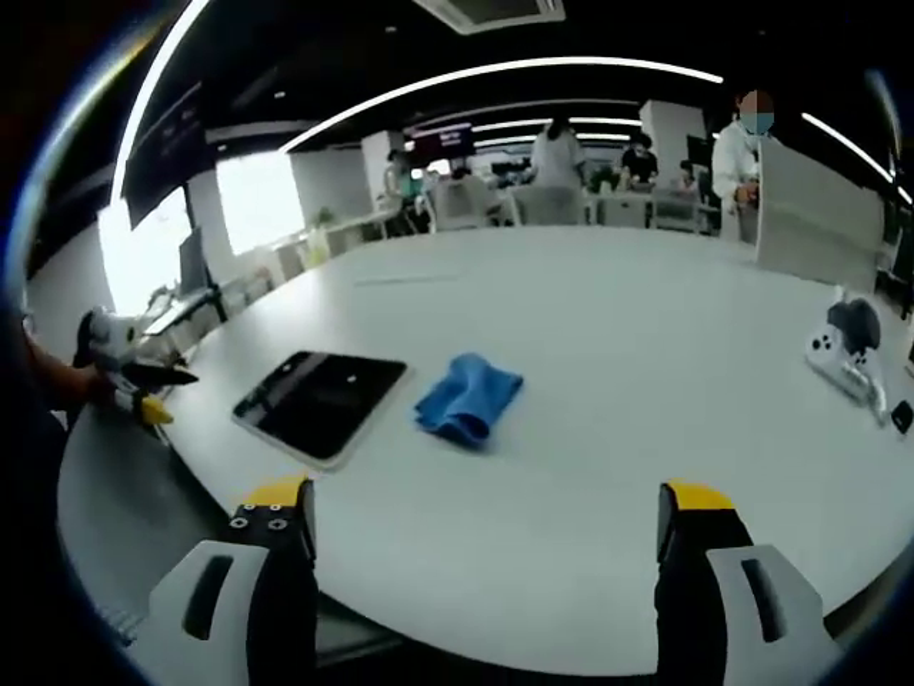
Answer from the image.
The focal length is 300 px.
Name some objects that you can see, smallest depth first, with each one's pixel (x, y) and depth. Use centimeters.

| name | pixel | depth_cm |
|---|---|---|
| blue cloth | [463, 409] | 23.5 |
| black tablet | [313, 403] | 30.6 |
| office chair | [529, 205] | 172.7 |
| office chair | [674, 209] | 210.7 |
| office chair | [463, 203] | 212.0 |
| office chair | [616, 212] | 235.4 |
| computer monitor | [453, 142] | 244.5 |
| office chair | [289, 256] | 394.1 |

